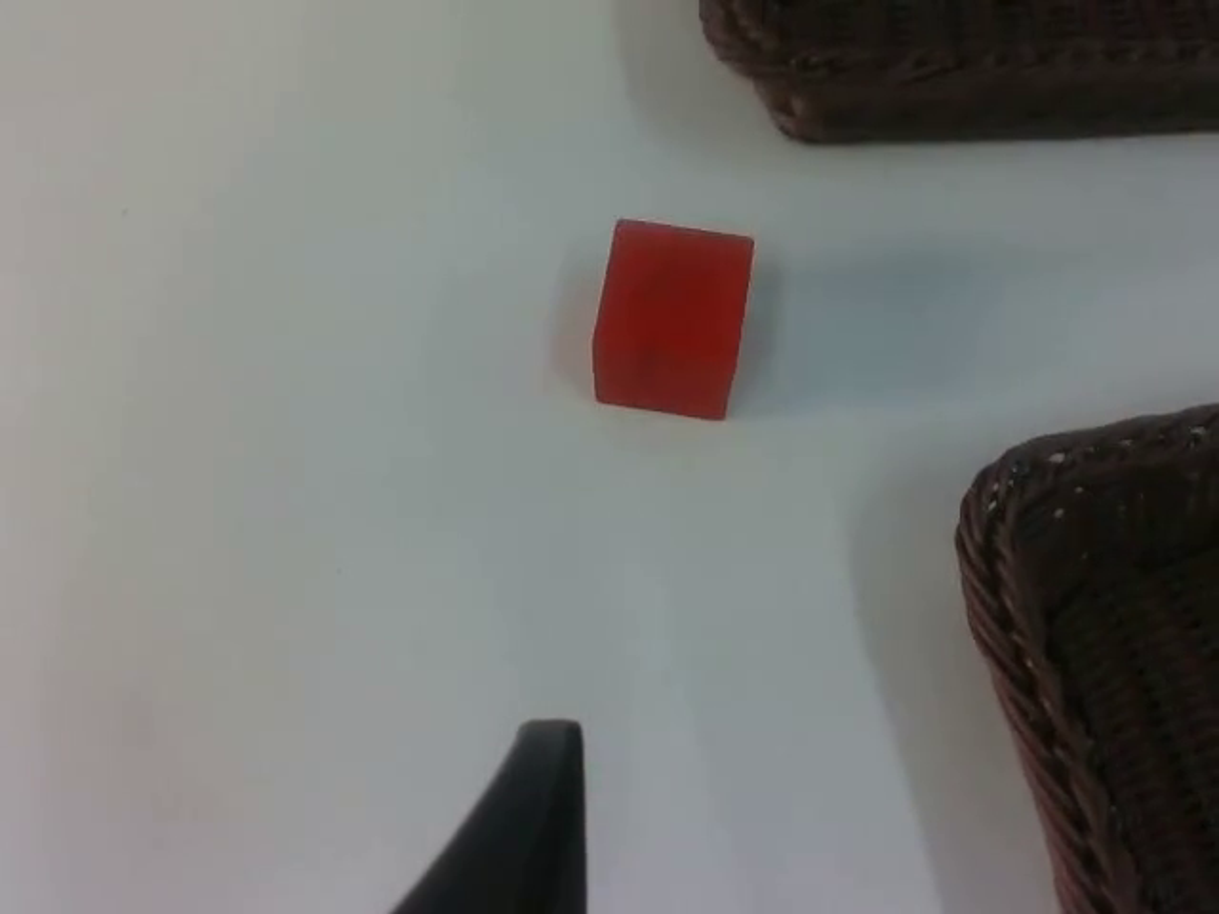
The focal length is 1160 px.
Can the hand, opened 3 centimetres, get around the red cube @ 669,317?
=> no
